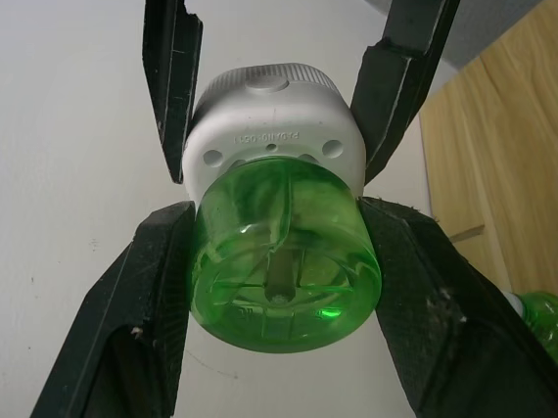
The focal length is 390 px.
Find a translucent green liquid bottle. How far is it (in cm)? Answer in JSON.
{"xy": [287, 280], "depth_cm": 8.0}
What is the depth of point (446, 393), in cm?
6.3
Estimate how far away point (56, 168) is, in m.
0.30
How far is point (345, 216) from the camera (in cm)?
8.0
